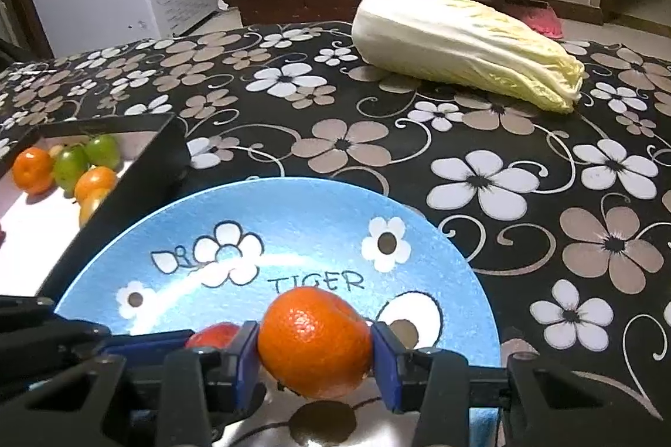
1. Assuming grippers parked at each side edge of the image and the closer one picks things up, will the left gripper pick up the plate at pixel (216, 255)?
yes
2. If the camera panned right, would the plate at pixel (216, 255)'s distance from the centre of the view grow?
yes
